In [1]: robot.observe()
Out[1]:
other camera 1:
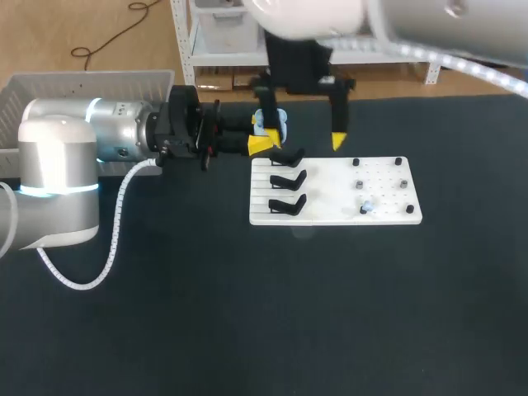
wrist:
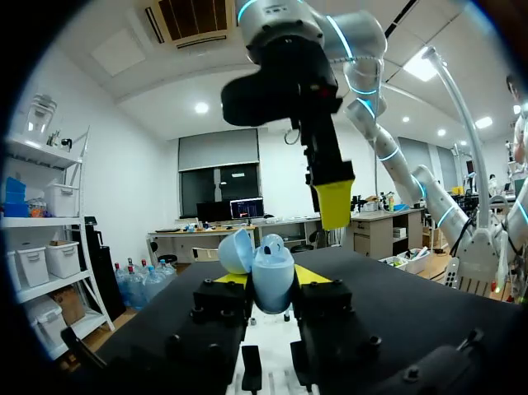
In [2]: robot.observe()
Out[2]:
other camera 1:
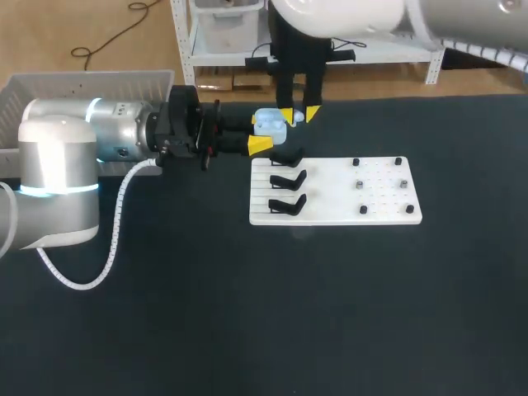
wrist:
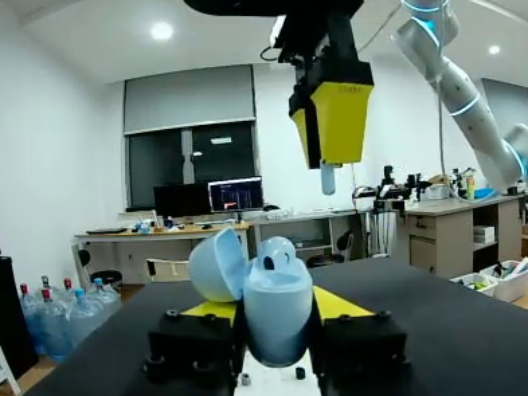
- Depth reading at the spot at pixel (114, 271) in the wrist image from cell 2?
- About 2.14 metres
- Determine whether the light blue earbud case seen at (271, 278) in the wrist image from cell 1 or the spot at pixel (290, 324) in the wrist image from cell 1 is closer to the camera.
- The light blue earbud case seen at (271, 278) in the wrist image from cell 1
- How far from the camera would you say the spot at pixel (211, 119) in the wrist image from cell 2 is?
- About 3.07 metres
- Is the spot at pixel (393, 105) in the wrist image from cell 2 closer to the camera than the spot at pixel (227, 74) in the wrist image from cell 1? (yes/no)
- No
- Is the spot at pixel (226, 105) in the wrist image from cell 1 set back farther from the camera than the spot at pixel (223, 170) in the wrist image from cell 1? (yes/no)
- No
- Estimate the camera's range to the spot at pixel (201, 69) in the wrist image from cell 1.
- About 1.38 metres
